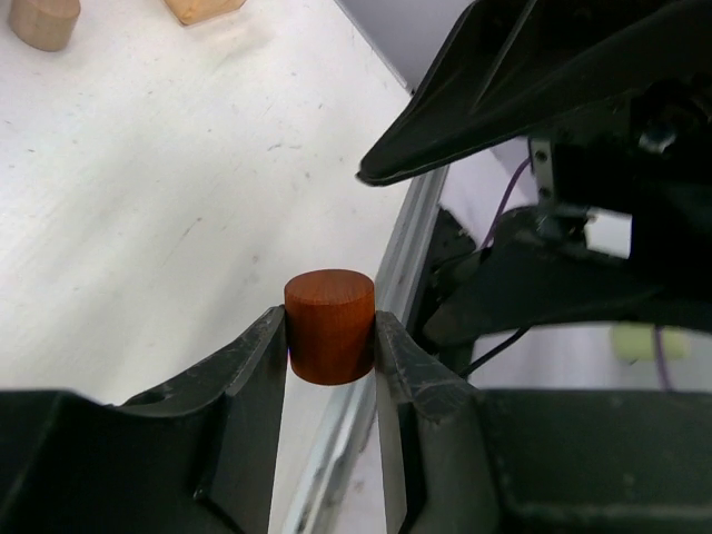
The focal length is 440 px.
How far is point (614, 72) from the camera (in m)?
0.115
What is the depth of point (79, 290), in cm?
23.5
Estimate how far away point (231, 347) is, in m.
0.105
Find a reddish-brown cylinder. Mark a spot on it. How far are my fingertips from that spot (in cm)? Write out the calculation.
Where the fingertips would meet: pixel (331, 320), depth ~ 14.9 cm
Reddish-brown cylinder: pixel (329, 305), depth ~ 12.8 cm
Ahead = object depth - fingertip depth = 12.8 - 14.9 = -2.1 cm
Right of the fingertips ~ 0.0 cm
Down from the fingertips ~ -0.7 cm
Straight-line distance = sqrt(ahead**2 + right**2 + down**2) = sqrt((-2.1)**2 + 0.0**2 + (-0.7)**2) = 2.2 cm
